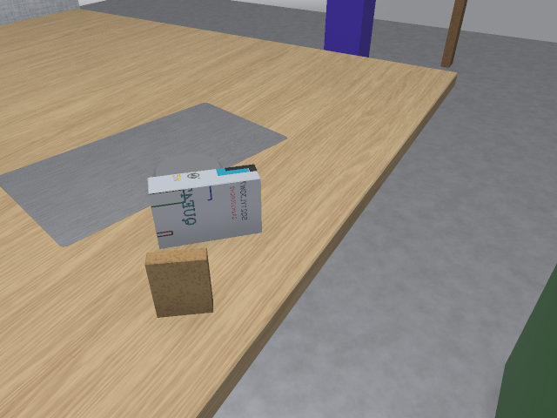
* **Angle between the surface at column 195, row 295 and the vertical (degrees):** 0°
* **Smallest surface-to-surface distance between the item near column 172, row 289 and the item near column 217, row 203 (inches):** 3.1 in
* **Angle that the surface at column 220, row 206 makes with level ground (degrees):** 90°
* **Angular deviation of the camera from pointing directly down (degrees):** 54°
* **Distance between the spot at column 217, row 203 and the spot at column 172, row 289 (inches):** 4.4 in
